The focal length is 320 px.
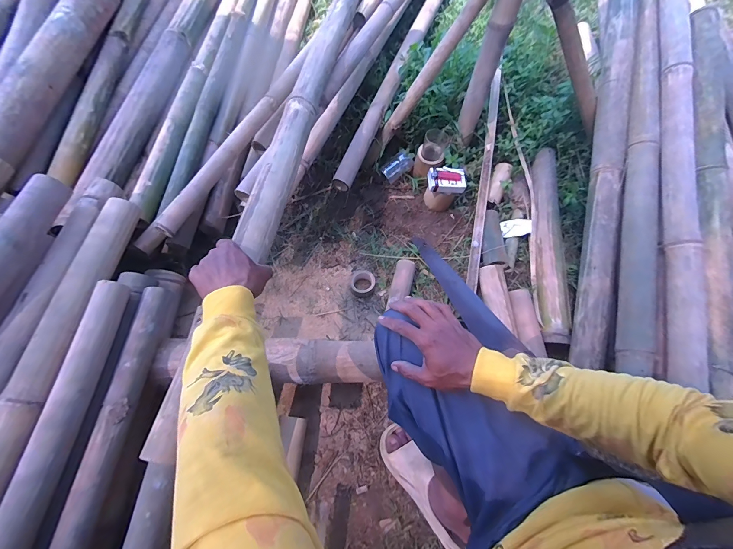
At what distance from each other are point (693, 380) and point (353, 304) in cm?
68.8

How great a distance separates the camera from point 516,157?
3.184 feet

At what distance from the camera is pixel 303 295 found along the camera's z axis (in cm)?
86.5

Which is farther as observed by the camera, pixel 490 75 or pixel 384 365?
pixel 490 75

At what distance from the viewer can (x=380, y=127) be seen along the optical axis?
932 mm

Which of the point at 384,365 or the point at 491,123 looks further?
the point at 491,123

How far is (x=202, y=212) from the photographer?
86.8 cm

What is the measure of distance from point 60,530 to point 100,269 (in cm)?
40.7

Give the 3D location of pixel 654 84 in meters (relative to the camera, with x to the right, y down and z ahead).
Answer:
(0.690, -0.455, 0.774)

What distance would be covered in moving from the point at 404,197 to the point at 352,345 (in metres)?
0.510

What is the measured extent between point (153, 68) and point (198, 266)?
0.764m

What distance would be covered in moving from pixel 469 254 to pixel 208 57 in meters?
0.965

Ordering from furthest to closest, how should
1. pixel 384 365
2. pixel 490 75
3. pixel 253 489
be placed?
pixel 490 75, pixel 384 365, pixel 253 489

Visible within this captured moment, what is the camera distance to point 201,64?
0.946 m

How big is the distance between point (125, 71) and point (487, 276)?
3.679 ft

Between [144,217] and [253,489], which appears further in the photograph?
[144,217]

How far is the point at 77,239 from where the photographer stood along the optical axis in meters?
0.636

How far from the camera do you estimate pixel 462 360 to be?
1.419 feet

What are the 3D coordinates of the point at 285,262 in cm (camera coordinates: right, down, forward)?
(-22.8, -3.3, 90.8)

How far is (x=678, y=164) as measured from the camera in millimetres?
695

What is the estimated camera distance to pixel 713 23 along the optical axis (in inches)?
31.29

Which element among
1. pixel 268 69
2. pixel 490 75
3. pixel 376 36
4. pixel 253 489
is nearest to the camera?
pixel 253 489

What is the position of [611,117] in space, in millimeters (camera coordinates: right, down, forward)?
(611, -393, 806)
